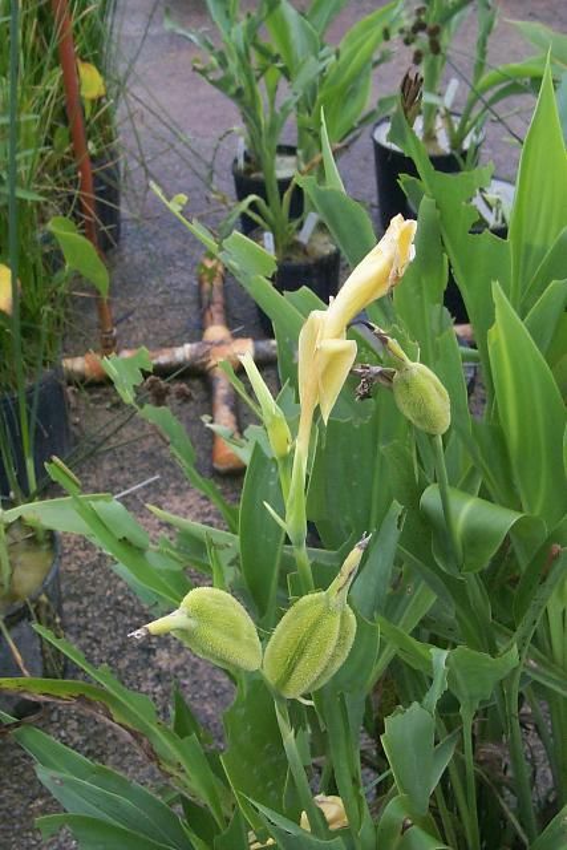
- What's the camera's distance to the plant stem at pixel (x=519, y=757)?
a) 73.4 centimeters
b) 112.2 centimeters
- a) 73.4 centimeters
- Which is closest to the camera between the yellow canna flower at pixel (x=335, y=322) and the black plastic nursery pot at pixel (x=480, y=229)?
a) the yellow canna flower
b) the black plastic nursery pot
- a) the yellow canna flower
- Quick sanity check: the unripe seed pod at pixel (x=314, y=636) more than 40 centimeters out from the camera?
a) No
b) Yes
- b) Yes
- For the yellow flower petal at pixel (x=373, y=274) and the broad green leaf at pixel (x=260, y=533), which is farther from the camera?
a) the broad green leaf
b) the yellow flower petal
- a) the broad green leaf
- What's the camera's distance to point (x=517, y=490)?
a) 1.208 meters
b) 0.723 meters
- b) 0.723 meters
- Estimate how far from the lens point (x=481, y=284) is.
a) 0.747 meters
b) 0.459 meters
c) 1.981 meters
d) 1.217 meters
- a) 0.747 meters
